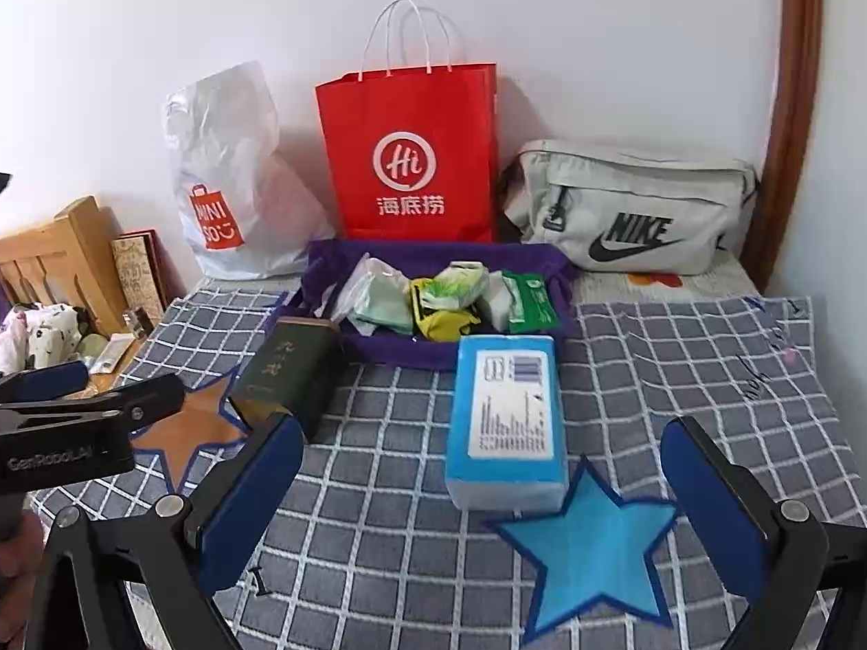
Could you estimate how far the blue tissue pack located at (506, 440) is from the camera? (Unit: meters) That's 0.313m.
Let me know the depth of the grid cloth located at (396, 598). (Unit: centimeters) Close to 25.5cm.
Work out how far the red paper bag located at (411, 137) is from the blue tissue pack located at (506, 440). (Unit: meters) Around 0.395m.
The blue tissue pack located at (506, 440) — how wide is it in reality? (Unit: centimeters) Probably around 9.0cm.
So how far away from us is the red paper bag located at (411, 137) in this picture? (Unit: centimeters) Depth: 51.9cm.
